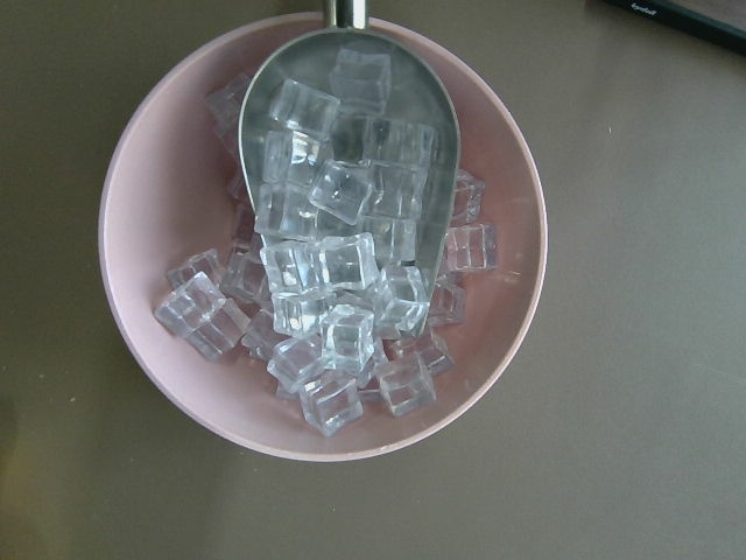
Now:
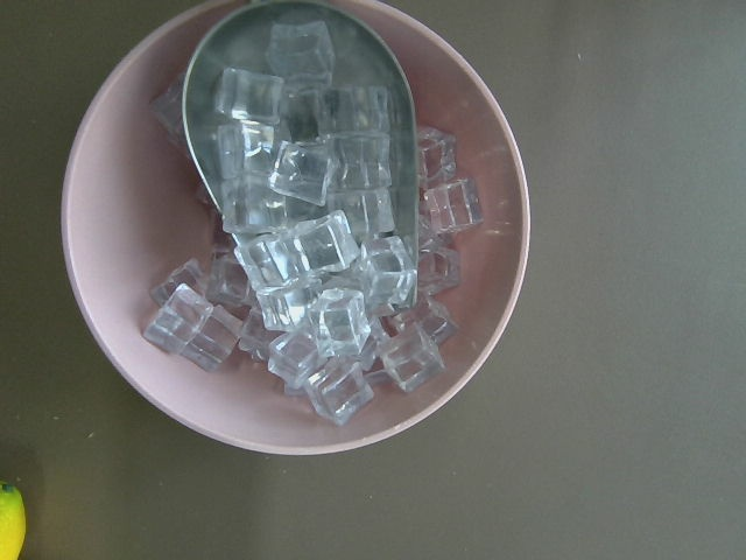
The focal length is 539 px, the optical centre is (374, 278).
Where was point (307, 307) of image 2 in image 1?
[318, 318]
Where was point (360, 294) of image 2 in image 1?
[372, 315]
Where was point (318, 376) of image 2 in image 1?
[314, 385]
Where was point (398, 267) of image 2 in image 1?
[412, 297]
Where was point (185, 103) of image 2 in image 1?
[245, 104]
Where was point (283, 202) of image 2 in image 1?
[316, 214]
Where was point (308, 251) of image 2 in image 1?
[331, 265]
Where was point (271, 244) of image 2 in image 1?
[297, 252]
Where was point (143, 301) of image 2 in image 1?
[159, 281]
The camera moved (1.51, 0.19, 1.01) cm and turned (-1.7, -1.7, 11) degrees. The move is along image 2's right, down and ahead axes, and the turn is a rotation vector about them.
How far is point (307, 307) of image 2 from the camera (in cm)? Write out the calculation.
Match in image 1: (318, 318)
Lens distortion: small
With the camera's turn undone = (318, 318) rotated by (1.7, 1.7, -11) degrees = (341, 310)
Parallax in x = 341 - 307 = 34 px
Pixels from centre = 341 - 374 = -33 px
Depth = (focal length · move right - pixels from centre · move ahead) / parallax = (539 · 1.51 - (-33) · 1.01) / 34 = (813.89 - (-33.33)) / 34 = 847.22 / 34 = 24.9 cm
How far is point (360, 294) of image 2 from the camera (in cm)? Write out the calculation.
Match in image 1: (372, 315)
Lens distortion: small
With the camera's turn undone = (372, 315) rotated by (1.7, 1.7, -11) degrees = (393, 297)
Parallax in x = 393 - 360 = 33 px
Pixels from centre = 393 - 374 = 19 px
Depth = (focal length · move right - pixels from centre · move ahead) / parallax = (539 · 1.51 - 19 · 1.01) / 33 = (813.89 - 19.19) / 33 = 794.7 / 33 = 24.1 cm
